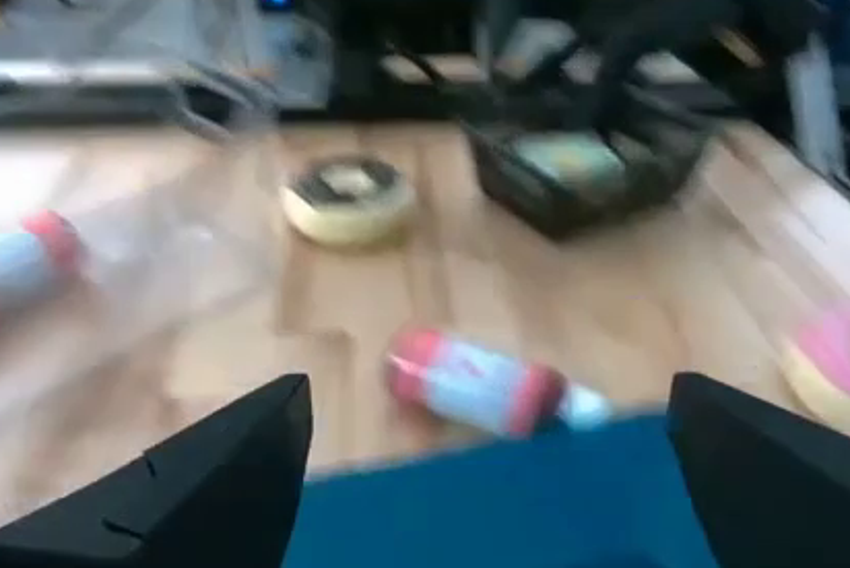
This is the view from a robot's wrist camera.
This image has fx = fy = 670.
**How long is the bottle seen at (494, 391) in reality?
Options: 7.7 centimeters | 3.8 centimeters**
7.7 centimeters

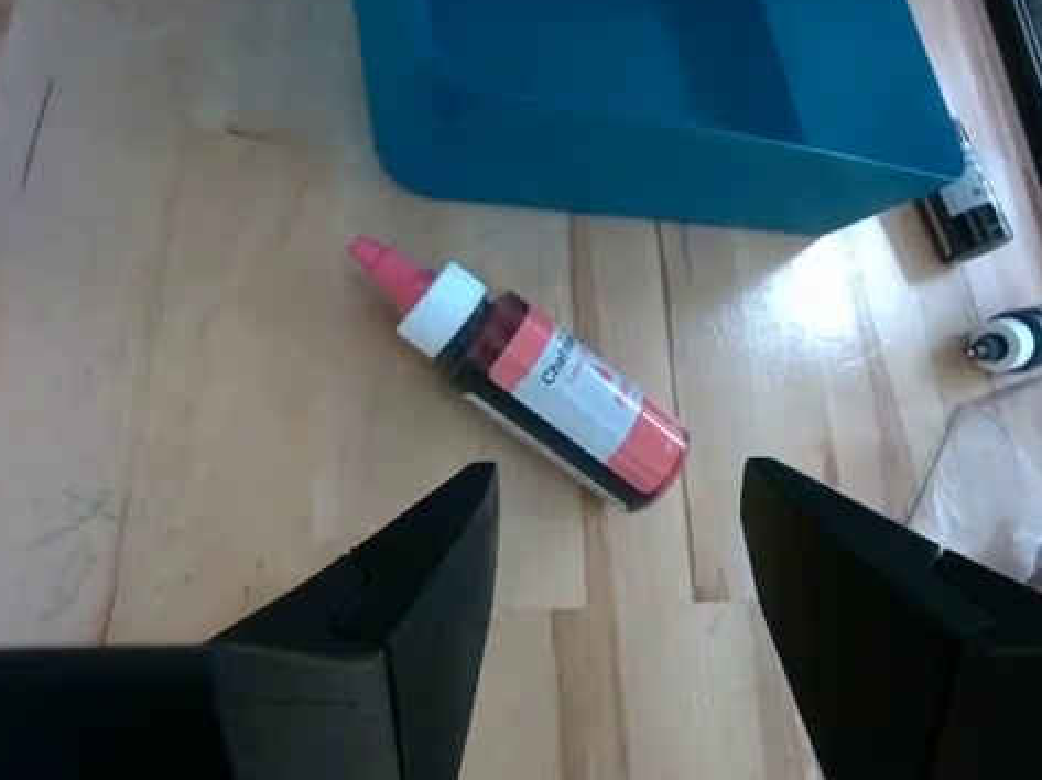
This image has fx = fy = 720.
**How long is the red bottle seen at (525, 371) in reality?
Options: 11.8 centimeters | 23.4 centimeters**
11.8 centimeters

